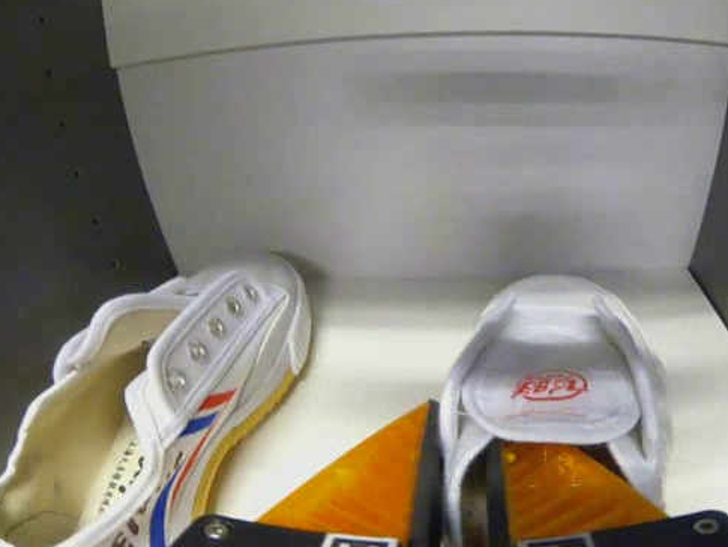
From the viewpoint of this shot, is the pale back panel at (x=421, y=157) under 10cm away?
No.
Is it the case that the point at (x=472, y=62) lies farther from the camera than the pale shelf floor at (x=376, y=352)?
No.
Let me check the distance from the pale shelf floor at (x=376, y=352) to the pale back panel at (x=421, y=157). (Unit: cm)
Approximately 11.6cm.
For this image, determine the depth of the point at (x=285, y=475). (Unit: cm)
Approximately 19.3cm.
